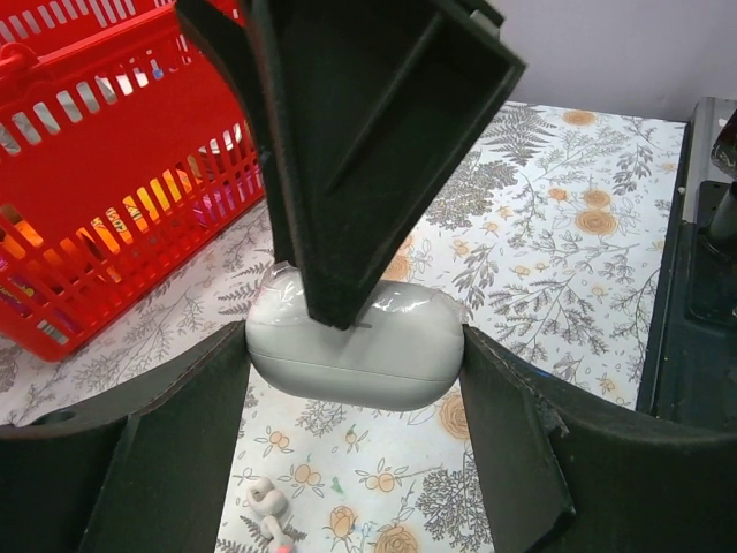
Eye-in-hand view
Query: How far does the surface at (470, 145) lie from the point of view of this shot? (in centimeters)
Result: About 11.3 centimeters.
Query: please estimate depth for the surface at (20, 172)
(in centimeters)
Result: About 32.1 centimeters.
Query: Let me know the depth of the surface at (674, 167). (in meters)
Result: About 0.508 meters.
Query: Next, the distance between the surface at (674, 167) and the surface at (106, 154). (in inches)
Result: About 23.0 inches.
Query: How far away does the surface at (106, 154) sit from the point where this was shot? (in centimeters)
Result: About 36.7 centimeters.
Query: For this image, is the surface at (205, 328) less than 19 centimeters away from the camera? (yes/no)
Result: No.
